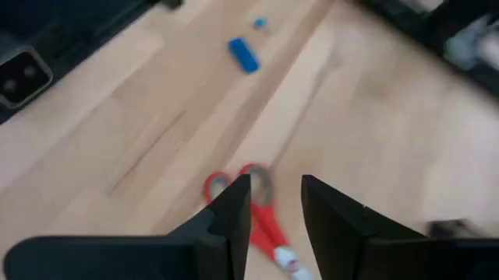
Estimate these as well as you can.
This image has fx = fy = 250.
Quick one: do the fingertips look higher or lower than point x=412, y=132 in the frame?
lower
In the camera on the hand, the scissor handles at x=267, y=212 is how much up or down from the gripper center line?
4 inches down
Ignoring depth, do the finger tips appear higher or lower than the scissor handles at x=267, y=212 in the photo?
higher
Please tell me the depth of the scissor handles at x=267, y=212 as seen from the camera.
10 inches
